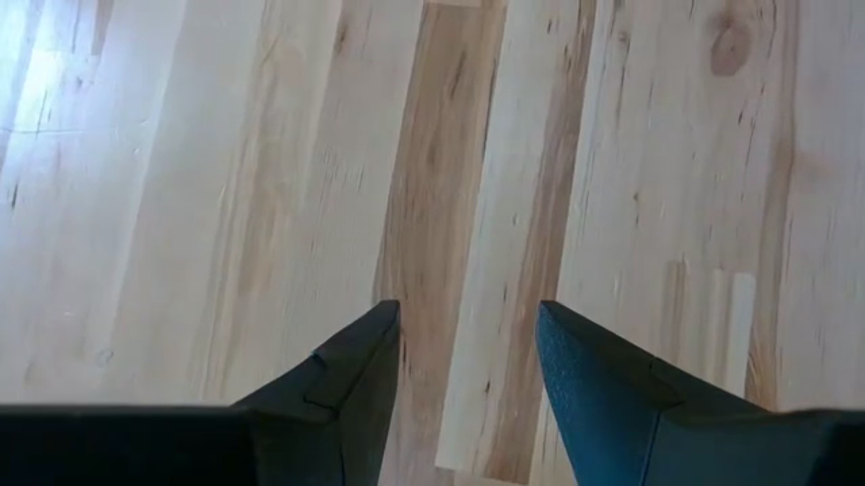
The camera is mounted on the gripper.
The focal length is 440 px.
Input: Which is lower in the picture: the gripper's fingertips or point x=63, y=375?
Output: point x=63, y=375
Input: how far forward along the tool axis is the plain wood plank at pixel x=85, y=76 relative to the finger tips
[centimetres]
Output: 16.7 cm
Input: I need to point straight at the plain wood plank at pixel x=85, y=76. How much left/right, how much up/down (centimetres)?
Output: 20.9 cm left / 6.3 cm up
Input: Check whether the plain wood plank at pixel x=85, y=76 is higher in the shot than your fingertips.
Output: yes
